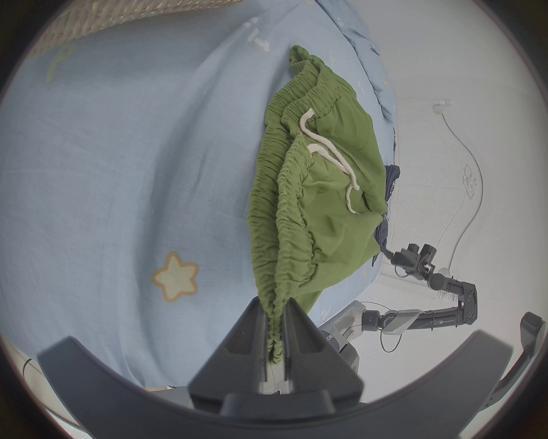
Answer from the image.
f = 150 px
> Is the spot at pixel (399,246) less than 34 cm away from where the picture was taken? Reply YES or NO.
NO.
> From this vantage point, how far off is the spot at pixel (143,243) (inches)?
Roughly 3 in.
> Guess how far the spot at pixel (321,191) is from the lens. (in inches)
Roughly 6 in.
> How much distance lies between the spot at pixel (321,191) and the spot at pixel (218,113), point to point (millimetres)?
Roughly 124 mm.
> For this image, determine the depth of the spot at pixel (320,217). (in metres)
Roughly 0.15 m.
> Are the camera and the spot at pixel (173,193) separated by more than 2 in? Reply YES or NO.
YES.
